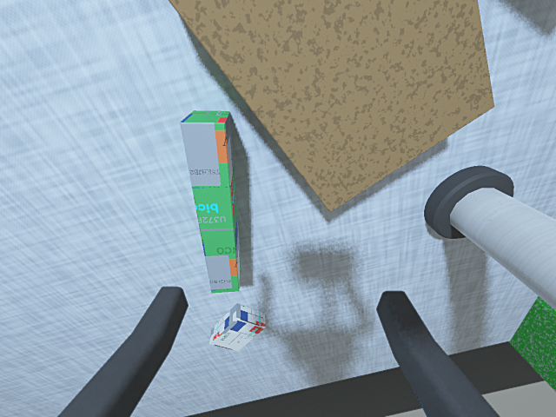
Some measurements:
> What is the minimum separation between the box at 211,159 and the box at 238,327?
8.4 cm
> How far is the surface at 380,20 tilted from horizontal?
0 degrees
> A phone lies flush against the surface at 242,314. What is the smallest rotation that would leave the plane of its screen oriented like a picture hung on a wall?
0 degrees
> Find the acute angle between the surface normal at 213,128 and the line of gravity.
3 degrees
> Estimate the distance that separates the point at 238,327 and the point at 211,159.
25.9 cm
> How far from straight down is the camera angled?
33 degrees
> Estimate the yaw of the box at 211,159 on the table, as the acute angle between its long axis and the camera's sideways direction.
88 degrees
